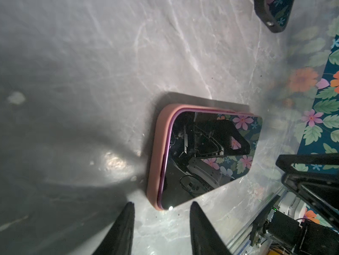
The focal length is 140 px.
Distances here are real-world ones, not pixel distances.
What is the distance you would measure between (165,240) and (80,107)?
13.6 centimetres

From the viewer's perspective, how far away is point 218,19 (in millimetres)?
113

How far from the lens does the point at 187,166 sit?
0.346 feet

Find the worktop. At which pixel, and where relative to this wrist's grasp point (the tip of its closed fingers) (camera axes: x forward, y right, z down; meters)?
(78, 66), offset (-0.032, -0.035, -0.077)

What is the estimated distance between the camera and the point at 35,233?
0.210 feet

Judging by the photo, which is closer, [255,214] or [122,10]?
[122,10]

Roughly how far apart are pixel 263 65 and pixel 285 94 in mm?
136

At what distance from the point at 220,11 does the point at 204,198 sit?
0.170 m

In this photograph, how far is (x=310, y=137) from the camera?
1.911 ft

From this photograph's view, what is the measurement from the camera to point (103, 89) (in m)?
0.070

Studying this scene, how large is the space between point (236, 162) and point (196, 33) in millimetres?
117

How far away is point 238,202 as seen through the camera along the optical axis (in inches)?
9.85

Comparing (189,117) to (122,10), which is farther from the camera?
(189,117)

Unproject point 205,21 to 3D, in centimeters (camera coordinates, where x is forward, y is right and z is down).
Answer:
(10.4, 2.5, -7.1)

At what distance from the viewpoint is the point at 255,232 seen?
349 millimetres

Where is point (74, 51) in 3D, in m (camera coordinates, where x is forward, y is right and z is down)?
(0.059, -0.041, -0.030)

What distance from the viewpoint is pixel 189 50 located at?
0.101m
